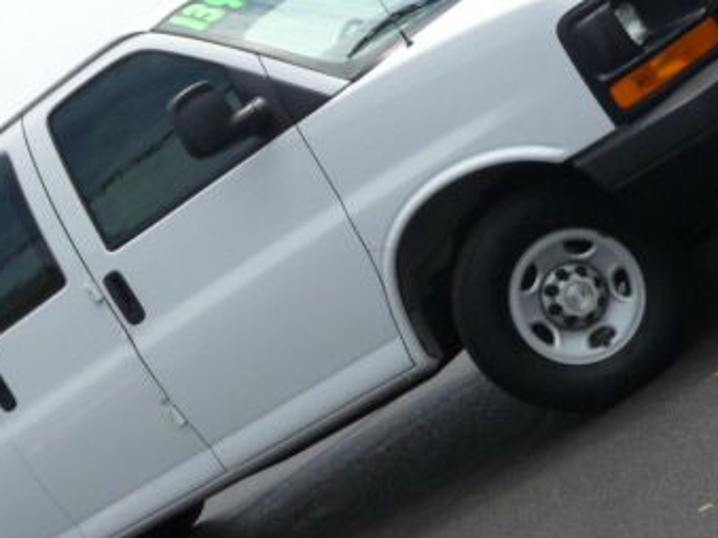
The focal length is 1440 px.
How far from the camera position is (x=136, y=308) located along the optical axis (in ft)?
18.9

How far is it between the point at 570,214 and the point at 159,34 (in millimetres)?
1782

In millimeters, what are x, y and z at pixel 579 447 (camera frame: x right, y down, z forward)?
(811, 662, 5413)

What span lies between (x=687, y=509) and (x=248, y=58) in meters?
2.33

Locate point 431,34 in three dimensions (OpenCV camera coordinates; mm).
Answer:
(260, -851, 5295)

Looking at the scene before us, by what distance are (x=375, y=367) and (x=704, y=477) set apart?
1.45 meters

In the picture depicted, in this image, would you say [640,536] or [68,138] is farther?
[68,138]

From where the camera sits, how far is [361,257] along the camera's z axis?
5.43 metres

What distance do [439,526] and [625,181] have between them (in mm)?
1543

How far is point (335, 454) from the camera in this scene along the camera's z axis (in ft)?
27.6

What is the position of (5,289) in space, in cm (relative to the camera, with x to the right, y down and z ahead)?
(-151, 9, 607)

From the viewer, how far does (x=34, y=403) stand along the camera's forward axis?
6.08 m

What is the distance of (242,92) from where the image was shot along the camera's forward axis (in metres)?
5.47

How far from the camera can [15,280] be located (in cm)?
603

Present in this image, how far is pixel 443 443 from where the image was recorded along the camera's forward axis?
6.81 m

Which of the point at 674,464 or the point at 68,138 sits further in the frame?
the point at 68,138

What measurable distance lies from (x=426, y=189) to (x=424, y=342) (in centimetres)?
61

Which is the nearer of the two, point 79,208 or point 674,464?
point 674,464

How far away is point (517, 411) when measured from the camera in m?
6.51

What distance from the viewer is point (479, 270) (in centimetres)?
522

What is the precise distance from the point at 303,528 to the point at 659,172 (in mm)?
2896
